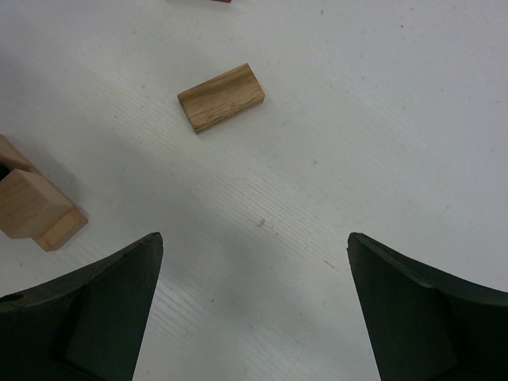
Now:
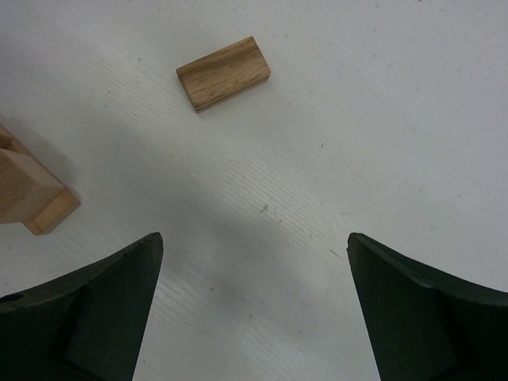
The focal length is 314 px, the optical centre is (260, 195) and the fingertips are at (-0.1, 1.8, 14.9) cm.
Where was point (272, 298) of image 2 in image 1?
[271, 308]
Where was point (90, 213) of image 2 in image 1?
[96, 230]
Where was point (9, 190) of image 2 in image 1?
[23, 208]
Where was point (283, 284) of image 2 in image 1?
[281, 295]
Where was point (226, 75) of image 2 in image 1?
[224, 99]
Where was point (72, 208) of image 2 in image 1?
[80, 225]
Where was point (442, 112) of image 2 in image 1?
[428, 129]
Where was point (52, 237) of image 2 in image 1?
[61, 253]
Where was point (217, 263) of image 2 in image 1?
[218, 275]
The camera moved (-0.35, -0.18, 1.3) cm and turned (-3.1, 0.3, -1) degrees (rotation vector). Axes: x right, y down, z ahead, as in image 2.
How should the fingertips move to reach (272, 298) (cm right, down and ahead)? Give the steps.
In image 1: (271, 308)
Lens distortion: small
Without the rotation = (271, 308) rotated by (3.1, -0.3, 1) degrees = (267, 289)
Disparity in y = 289 - 298 = -9 px, too small to triangulate
Estimated depth ~ 22.6 cm
Right of the camera = (x - centre x) * depth / focal length = (272 - 260) * 22.6 / 314 = 0.9 cm
Down from the camera = (y - centre y) * depth / focal length = (298 - 195) * 22.6 / 314 = 7.4 cm
Offset = (right, down, depth) - fingertips = (0.9, 7.4, 22.6) - (-0.1, 1.8, 14.9) = (1.0, 5.6, 7.7) cm
Between the fingers? no
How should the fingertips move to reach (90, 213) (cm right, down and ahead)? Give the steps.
In image 1: (96, 230)
Lens distortion: small
Without the rotation = (96, 230) rotated by (3.1, -0.3, 1) degrees = (94, 210)
Disparity in x = 94 - 90 = 4 px, too small to triangulate
Estimated depth ~ 21.2 cm
Right of the camera = (x - centre x) * depth / focal length = (90 - 260) * 21.2 / 314 = -11.5 cm
Down from the camera = (y - centre y) * depth / focal length = (213 - 195) * 21.2 / 314 = 1.2 cm
Offset = (right, down, depth) - fingertips = (-11.5, 1.2, 21.2) - (-0.1, 1.8, 14.9) = (-11.4, -0.6, 6.3) cm
Between the fingers? no
